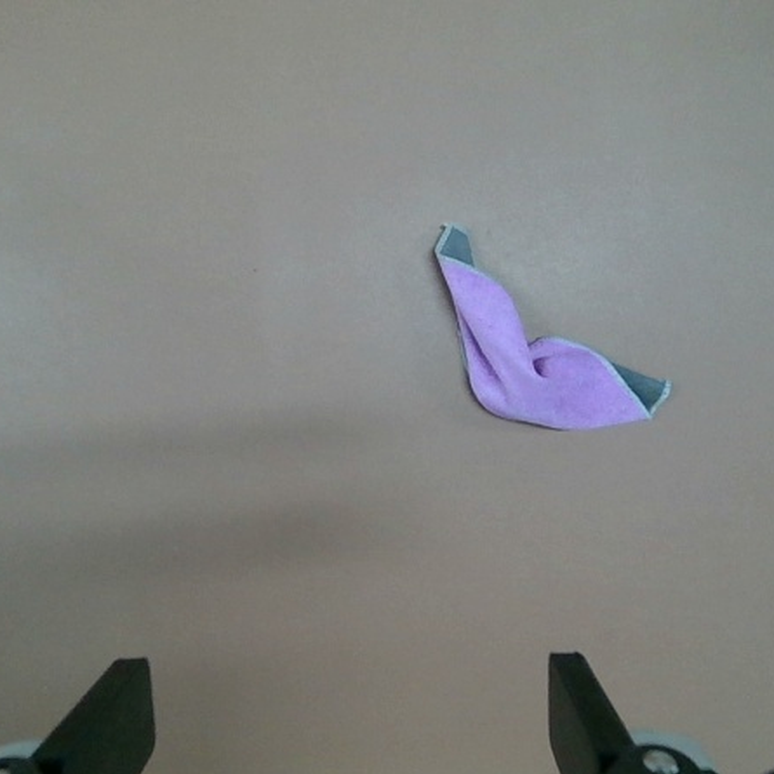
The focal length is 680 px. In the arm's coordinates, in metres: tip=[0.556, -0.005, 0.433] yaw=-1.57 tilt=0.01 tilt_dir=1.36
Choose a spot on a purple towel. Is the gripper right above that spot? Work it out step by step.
Purple towel: pixel (552, 381)
Where the gripper would land: (386, 431)
Offset right in the image ≈ 0.139 m
Offset up in the image ≈ 0.044 m
Image right, in the arm's axes = (cos(yaw), sin(yaw)) = (cos(-1.57), sin(-1.57)) = (0.001, -1.000)
Image up, in the arm's axes = (-sin(yaw), cos(yaw)) = (1.000, 0.001)
Move = offset right × image right + offset up × image up = 0.139 × (0.001, -1.000) + 0.044 × (1.000, 0.001) = (0.044, -0.139) m
Goal = tip + move = (0.556, -0.005) + (0.044, -0.139) = (0.600, -0.144) m
Distance to move = √(0.044² + (-0.139)²) = 0.146 m
Lined up (within 0.02 m)? 0.146 ≥ 0.02, so no
